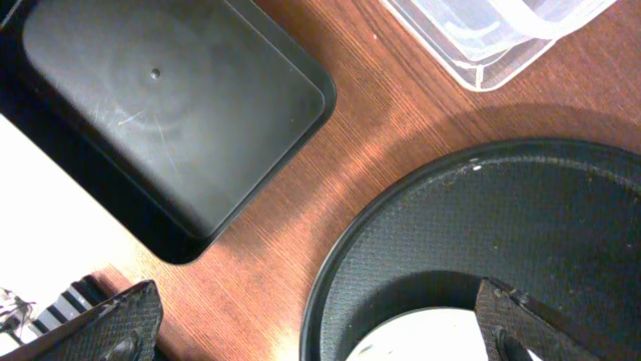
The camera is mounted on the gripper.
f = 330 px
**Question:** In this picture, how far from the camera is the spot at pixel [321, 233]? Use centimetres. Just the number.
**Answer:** 27.9

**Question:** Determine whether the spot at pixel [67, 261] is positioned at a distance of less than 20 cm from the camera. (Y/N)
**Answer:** N

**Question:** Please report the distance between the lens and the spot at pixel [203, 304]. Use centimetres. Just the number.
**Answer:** 29.4

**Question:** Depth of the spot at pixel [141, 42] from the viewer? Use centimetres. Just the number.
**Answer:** 26.8

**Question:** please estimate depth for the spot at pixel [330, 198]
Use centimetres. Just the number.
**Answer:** 27.5

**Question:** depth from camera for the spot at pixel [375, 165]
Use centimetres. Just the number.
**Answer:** 27.0

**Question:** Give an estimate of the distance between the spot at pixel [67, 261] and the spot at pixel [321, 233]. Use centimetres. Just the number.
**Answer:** 23.7

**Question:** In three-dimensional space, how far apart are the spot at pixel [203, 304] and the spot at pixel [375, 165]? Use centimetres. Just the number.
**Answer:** 19.7

